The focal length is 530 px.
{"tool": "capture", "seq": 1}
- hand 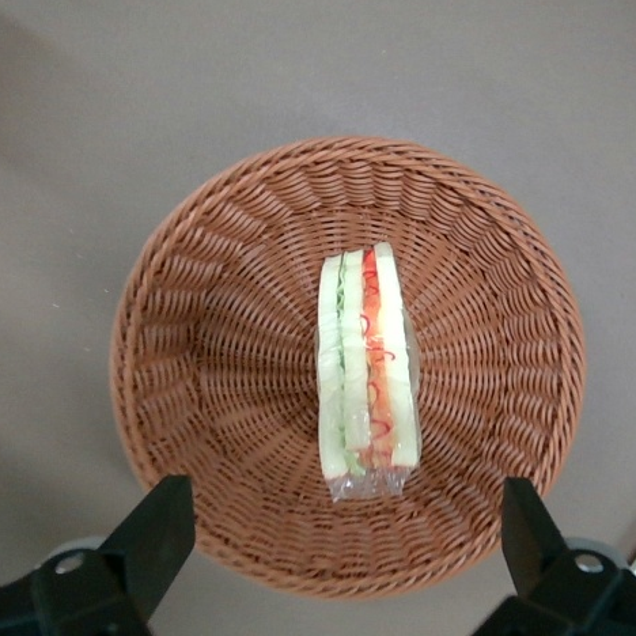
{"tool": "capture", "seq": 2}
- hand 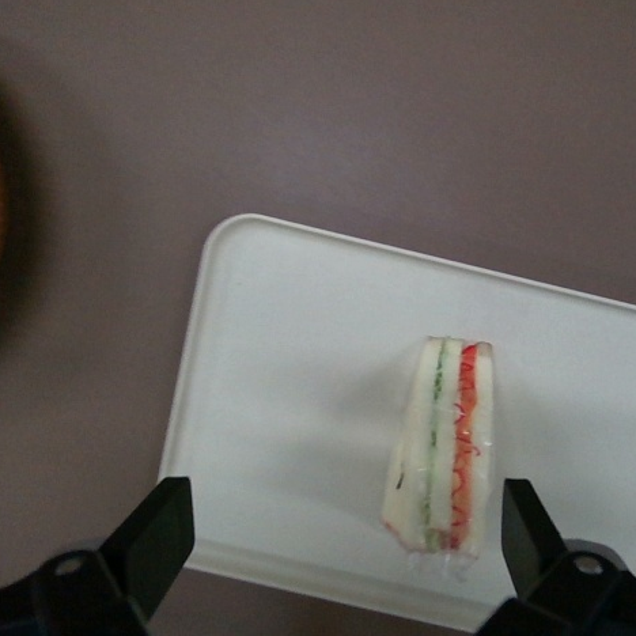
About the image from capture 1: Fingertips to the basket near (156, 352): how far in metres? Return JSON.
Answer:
{"estimate_m": 0.220}
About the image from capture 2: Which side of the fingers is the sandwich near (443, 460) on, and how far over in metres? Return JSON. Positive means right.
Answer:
{"right_m": 0.046}
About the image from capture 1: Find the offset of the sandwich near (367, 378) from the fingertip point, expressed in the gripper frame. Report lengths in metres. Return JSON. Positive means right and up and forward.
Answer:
{"right_m": 0.001, "up_m": 0.001, "forward_m": 0.114}
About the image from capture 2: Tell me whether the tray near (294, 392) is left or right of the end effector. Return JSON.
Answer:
{"estimate": "left"}
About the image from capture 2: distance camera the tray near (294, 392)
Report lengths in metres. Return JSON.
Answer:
{"estimate_m": 0.382}
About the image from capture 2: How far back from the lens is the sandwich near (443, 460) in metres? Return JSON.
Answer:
{"estimate_m": 0.332}
